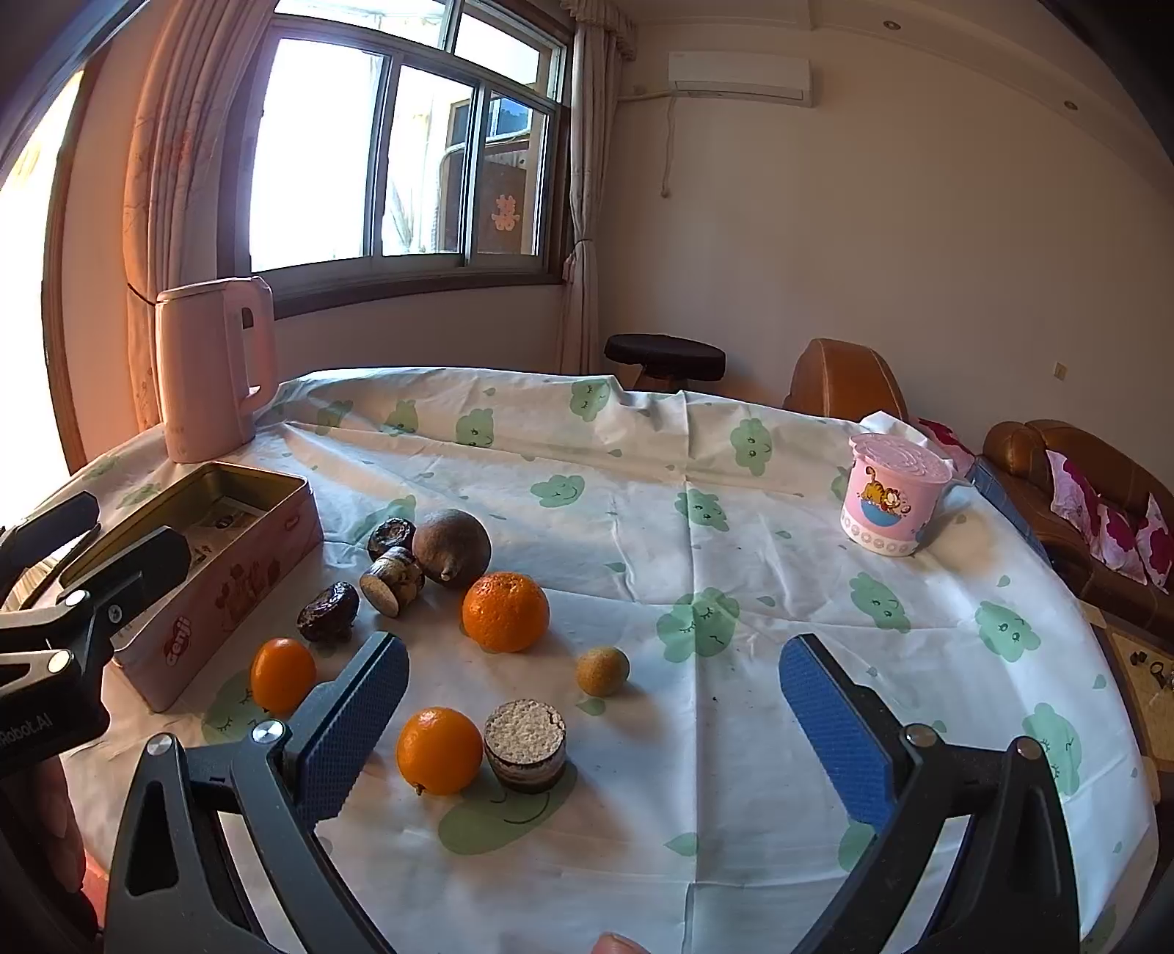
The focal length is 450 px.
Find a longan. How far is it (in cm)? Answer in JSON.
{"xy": [602, 670], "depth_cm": 20.5}
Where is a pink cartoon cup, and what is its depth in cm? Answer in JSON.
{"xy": [892, 503], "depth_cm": 31.7}
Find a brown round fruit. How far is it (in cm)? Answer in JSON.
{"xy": [452, 547], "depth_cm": 25.1}
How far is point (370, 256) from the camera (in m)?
1.254
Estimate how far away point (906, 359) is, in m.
1.885
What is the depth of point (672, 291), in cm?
231.1
